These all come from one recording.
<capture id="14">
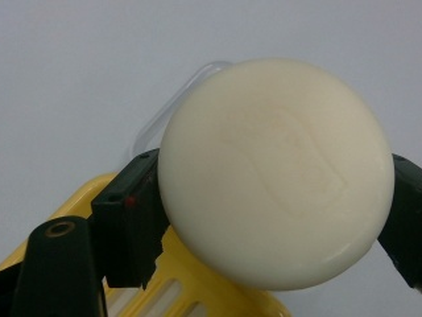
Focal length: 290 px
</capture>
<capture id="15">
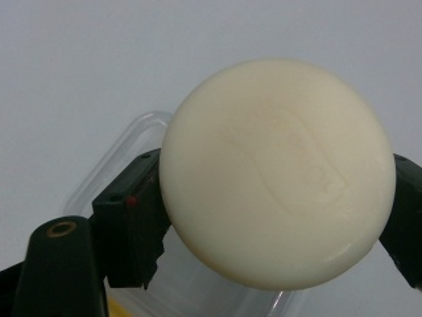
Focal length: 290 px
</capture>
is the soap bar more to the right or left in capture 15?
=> right
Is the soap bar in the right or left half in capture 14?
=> right
